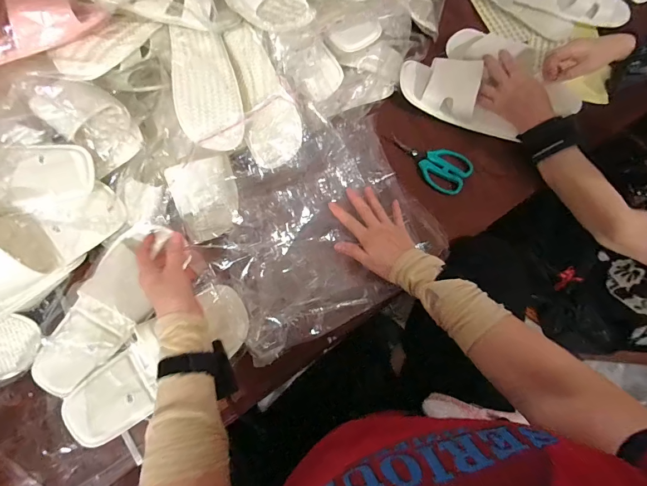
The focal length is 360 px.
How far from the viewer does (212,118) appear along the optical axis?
53.6 cm

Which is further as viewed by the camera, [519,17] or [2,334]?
[519,17]

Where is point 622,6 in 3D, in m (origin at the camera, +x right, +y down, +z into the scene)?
(0.625, -0.494, 0.747)

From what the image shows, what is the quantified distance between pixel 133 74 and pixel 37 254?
1.013ft

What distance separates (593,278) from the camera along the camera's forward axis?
2.478ft

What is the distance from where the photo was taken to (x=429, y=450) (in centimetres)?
28.6

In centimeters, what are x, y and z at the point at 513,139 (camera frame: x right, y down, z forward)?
(35.3, -19.2, 66.2)

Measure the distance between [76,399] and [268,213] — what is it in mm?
368

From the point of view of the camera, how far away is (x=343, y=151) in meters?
0.589

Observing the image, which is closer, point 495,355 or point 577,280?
point 495,355

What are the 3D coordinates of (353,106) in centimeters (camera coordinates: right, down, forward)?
(5.3, -24.4, 64.1)

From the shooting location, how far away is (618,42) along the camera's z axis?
2.074ft

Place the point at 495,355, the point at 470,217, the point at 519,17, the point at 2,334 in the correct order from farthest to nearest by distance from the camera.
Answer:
the point at 519,17
the point at 470,217
the point at 2,334
the point at 495,355

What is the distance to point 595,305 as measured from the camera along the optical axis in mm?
764

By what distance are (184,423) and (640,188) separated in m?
0.908

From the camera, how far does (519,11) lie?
2.490 ft

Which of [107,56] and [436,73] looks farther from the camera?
[436,73]

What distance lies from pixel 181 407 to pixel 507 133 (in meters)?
0.678

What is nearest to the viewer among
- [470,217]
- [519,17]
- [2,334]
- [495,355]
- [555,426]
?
[555,426]

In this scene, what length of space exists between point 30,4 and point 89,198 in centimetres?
26.0

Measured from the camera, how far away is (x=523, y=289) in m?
0.831

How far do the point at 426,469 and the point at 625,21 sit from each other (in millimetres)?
970

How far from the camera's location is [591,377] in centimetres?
35.3
